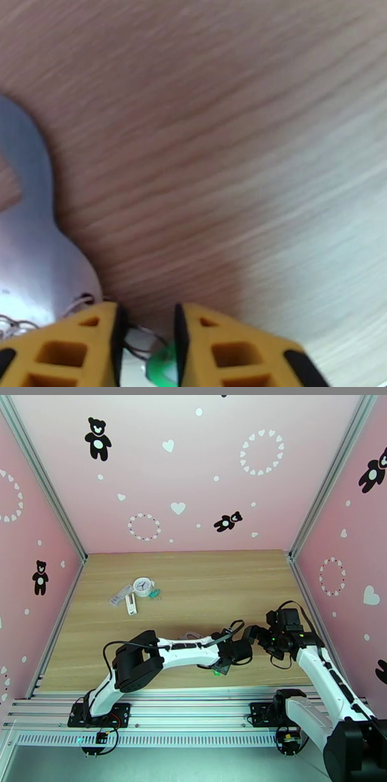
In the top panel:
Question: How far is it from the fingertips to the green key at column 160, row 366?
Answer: 16 mm

